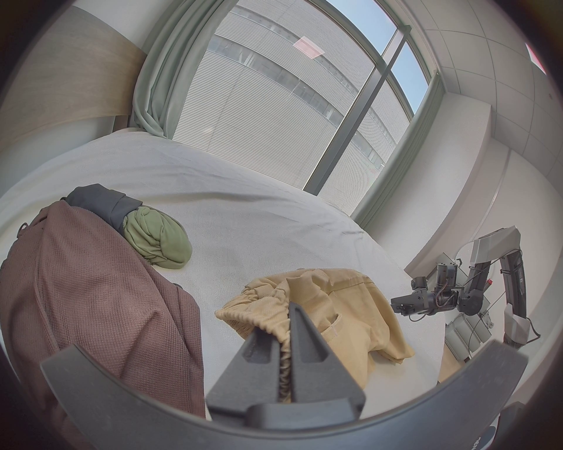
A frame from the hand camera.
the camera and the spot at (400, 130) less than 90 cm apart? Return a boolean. false
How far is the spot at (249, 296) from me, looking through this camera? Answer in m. 0.094 m
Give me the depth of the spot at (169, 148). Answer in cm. 62.5 cm
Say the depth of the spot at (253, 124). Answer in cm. 102.6 cm
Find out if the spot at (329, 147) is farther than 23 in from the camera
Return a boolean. true
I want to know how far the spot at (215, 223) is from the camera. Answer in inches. 13.8 in
